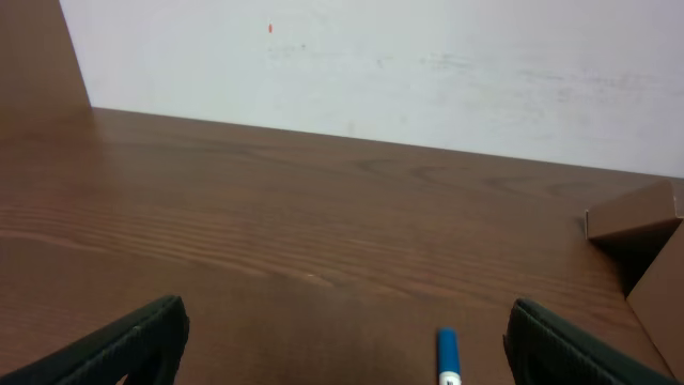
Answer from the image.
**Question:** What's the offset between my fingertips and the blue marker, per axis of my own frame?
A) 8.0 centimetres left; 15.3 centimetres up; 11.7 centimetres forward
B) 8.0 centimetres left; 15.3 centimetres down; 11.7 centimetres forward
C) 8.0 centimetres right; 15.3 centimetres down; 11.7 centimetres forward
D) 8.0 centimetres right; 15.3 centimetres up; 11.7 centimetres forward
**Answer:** C

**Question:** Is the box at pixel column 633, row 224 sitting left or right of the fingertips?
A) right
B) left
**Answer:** A

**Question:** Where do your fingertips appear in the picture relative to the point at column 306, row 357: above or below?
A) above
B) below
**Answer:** A

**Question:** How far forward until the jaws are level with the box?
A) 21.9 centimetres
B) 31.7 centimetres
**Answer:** A

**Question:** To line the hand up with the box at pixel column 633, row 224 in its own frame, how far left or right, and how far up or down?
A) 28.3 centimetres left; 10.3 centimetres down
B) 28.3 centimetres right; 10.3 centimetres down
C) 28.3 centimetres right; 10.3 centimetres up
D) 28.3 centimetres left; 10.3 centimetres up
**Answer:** B

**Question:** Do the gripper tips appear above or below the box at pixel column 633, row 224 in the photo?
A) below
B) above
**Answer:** A

